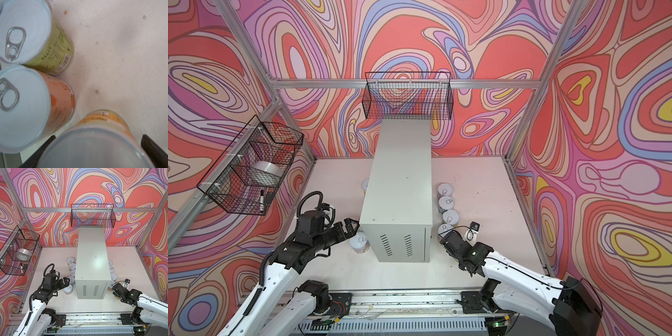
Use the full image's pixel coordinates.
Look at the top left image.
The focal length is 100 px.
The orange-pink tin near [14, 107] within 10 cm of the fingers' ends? yes
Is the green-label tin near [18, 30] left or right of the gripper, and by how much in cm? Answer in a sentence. Measured sideways from the fingers, the position of the green-label tin near [18, 30] is 8.0 cm to the left.
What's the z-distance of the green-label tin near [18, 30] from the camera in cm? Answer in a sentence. The z-distance from the camera to the green-label tin near [18, 30] is 10.2 cm.
